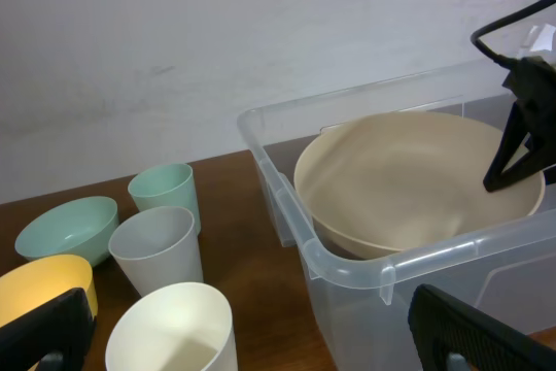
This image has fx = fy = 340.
Is the white cup at <153, 241> on the gripper's right or left side?
left
if the hand moves 40 centimeters straight ahead, does it still fall short of the white cup at <153, 241>
no
side-to-side offset of the yellow bowl at <48, 276> from fingertips
Answer in cm.
left: 21.1 centimeters
